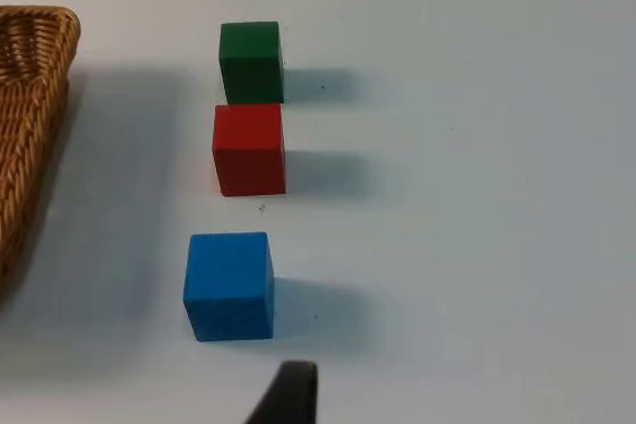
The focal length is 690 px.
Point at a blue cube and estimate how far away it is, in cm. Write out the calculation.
Location: (229, 285)
Opposite edges: (226, 234), (229, 341)
Span in pixels = √((229 - 226)² + (341 - 234)²) = 107 px
Actual span ≈ 6.9 cm
Depth = focal length · actual span / span in pixels = 690 · 6.9 / 107 = 44.5 cm
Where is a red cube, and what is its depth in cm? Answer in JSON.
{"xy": [250, 149], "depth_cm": 49.7}
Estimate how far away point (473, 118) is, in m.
0.59
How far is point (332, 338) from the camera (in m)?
0.45
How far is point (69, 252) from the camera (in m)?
0.50
